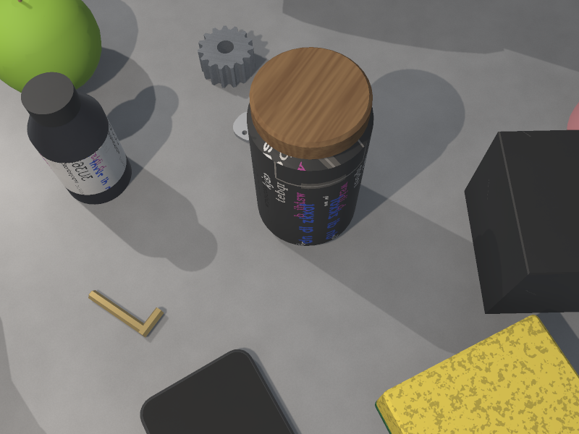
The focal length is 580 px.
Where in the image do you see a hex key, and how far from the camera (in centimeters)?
(127,315), 36.9 centimeters

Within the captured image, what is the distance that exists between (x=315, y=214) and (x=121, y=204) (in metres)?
0.15

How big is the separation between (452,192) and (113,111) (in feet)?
0.86

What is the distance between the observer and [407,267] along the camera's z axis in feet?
1.27

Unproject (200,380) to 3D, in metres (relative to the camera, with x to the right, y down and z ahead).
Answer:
(-0.054, 0.099, 0.349)

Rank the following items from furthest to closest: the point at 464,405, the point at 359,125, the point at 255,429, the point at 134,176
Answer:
1. the point at 134,176
2. the point at 255,429
3. the point at 464,405
4. the point at 359,125

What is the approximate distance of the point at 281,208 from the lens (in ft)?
1.14

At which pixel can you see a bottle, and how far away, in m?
(75, 139), 0.346 m

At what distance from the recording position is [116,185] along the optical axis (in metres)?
0.40

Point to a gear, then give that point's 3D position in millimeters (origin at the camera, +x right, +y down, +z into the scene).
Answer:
(226, 56), at (-47, -121, 436)

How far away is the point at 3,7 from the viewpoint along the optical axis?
1.278 feet

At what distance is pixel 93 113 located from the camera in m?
0.35

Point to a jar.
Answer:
(309,142)

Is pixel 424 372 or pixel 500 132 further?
pixel 500 132

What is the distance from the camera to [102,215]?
0.41 m

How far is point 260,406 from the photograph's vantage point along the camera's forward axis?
0.34 metres

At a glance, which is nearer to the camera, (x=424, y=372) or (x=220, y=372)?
(x=424, y=372)

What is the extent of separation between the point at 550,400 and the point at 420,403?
7.0 centimetres

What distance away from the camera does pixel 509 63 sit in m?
0.46

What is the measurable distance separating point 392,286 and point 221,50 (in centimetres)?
22.4

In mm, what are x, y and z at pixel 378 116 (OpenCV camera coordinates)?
(67, -76, 439)
